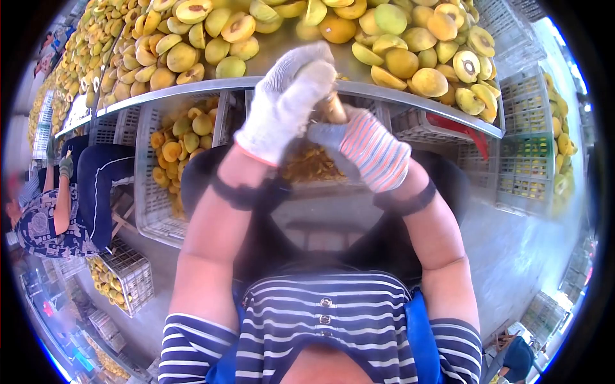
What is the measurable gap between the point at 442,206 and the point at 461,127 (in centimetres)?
44.2

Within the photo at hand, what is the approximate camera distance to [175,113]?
55.4 cm

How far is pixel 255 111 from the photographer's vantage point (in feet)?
0.66

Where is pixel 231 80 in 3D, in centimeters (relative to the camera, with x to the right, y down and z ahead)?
(-12.3, -19.2, 29.1)

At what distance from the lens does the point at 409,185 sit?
0.22 m

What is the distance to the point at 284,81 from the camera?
18.2cm

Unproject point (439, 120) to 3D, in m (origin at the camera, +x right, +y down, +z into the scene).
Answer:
(0.465, -0.237, 0.513)

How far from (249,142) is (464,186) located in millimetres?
758

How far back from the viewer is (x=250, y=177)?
0.792ft

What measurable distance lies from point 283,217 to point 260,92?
0.60 metres

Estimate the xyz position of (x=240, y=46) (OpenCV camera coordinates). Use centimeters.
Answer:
(-12.1, -28.5, 29.7)

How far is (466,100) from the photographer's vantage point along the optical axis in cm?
23.9

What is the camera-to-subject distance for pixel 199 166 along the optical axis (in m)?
0.31

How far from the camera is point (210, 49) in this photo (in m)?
0.29

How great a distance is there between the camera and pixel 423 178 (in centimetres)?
21.9

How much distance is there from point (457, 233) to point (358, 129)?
220mm
